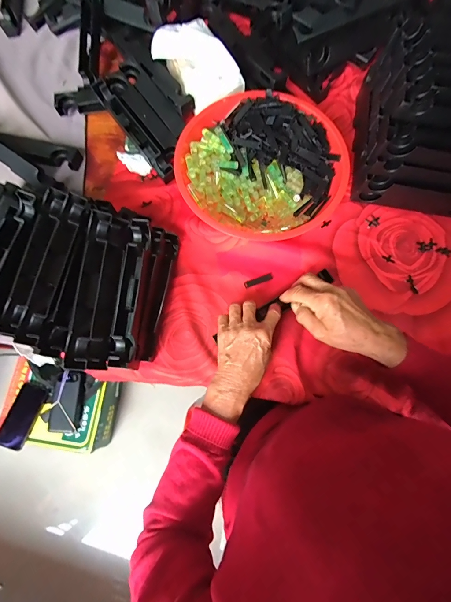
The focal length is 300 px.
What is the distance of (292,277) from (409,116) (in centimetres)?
26.0

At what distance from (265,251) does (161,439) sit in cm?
77.1

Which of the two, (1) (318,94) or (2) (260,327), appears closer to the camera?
(2) (260,327)

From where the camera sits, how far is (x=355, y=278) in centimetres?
47.3

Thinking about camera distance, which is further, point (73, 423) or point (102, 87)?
point (73, 423)

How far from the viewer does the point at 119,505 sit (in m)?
1.038

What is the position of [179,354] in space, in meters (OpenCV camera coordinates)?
(-0.068, 0.080, 0.451)

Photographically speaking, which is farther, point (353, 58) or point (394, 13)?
point (353, 58)

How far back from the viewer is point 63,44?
2.031 ft

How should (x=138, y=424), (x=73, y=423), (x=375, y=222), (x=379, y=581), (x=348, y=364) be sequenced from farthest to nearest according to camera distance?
1. (x=138, y=424)
2. (x=73, y=423)
3. (x=375, y=222)
4. (x=348, y=364)
5. (x=379, y=581)

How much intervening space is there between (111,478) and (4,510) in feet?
1.067

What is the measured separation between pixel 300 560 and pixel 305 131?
1.691 feet

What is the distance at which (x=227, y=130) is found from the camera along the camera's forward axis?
1.549 ft

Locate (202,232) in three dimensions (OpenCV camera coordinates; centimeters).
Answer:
(-3.8, -11.1, 49.8)

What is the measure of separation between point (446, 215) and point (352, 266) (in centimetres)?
20.1

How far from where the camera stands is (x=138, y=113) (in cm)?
50.7

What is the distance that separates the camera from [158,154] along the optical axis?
0.515 m

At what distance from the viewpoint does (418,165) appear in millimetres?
430

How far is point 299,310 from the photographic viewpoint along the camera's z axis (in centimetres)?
39.8

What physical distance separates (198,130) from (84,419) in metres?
0.784

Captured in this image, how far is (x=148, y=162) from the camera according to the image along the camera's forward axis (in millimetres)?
522

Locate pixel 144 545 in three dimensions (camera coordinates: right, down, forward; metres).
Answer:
(-0.082, 0.247, 0.307)

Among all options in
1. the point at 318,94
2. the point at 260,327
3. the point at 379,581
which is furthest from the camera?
the point at 318,94
